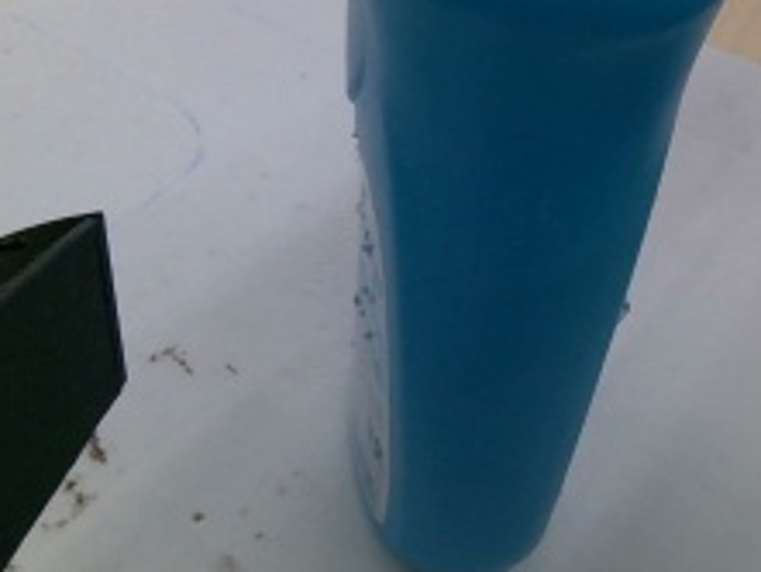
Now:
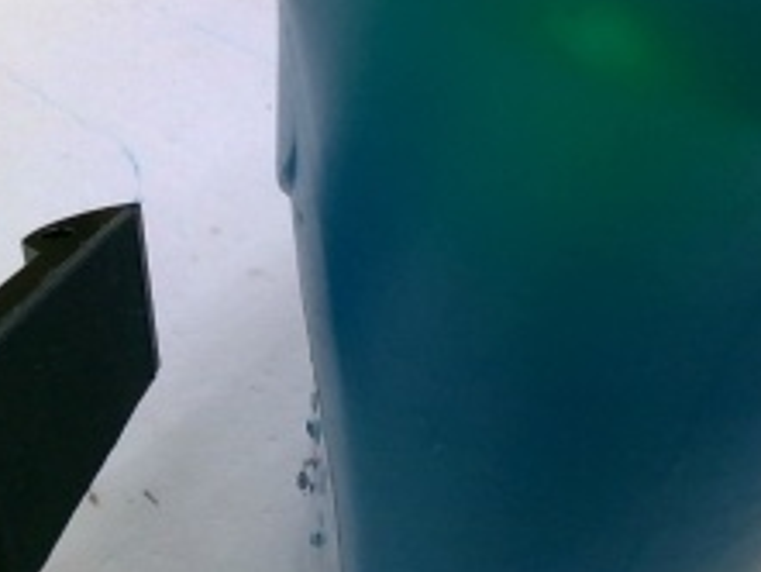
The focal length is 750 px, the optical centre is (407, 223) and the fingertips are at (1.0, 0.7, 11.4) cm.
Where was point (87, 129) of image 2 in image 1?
[154, 97]
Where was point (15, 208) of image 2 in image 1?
[102, 163]
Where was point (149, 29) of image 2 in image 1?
[197, 12]
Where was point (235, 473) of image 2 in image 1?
[296, 351]
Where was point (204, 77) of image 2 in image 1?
[247, 52]
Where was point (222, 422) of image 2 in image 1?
[281, 316]
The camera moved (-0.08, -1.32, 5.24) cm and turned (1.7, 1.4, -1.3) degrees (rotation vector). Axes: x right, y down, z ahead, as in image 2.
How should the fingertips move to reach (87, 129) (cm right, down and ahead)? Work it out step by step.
Match in image 1: (154, 97)
Lens distortion: small
With the camera's turn undone = (154, 97) rotated by (-1.7, -1.4, 1.3) degrees = (137, 113)
Parallax in x = 137 - 87 = 50 px
Pixels from centre = 137 - 407 = -270 px
Depth = (focal length · move right - pixels from centre · move ahead) / parallax = (750 · (-0.08) - (-270) · 5.24) / 50 = (-60 - (-1414.8)) / 50 = 1354.8 / 50 = 27.1 cm
Right of the camera = (x - centre x) · depth / focal length = (87 - 407) · 27.1 / 750 = -11.6 cm
Down from the camera = (y - centre y) · depth / focal length = (129 - 223) · 27.1 / 750 = -3.4 cm
From the fingertips = (right, down, depth) - fingertips = (-11.6, -3.4, 27.1) - (1.0, 0.7, 11.4) = (-12.6, -4.1, 15.7) cm
Is that point where the fingertips would close? no
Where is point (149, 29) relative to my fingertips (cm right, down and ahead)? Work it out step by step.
Match in image 1: (197, 12)
Lens distortion: small
With the camera's turn undone = (197, 12) rotated by (-1.7, -1.4, 1.3) degrees = (183, 30)
Parallax in x = 183 - 149 = 34 px
Pixels from centre = 183 - 407 = -224 px
Depth = (focal length · move right - pixels from centre · move ahead) / parallax = (750 · (-0.08) - (-224) · 5.24) / 34 = (-60 - (-1173.76)) / 34 = 1113.76 / 34 = 32.8 cm
Right of the camera = (x - centre x) · depth / focal length = (149 - 407) · 32.8 / 750 = -11.3 cm
Down from the camera = (y - centre y) · depth / focal length = (29 - 223) · 32.8 / 750 = -8.5 cm
From the fingertips = (right, down, depth) - fingertips = (-11.3, -8.5, 32.8) - (1.0, 0.7, 11.4) = (-12.3, -9.2, 21.4) cm
Is that point where the fingertips would close? no
